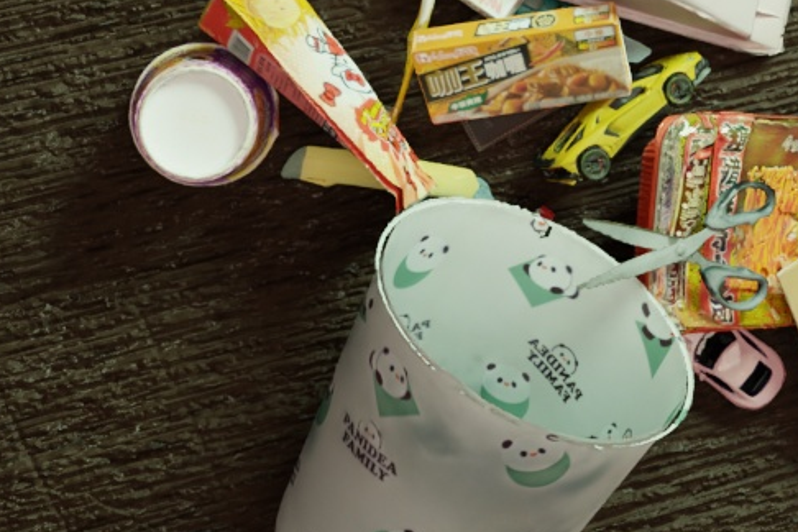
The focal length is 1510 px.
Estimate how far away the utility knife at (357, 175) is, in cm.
115.6
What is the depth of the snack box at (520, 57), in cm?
111.4
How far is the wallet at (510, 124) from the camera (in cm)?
116.7
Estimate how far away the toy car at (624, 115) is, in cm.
115.3
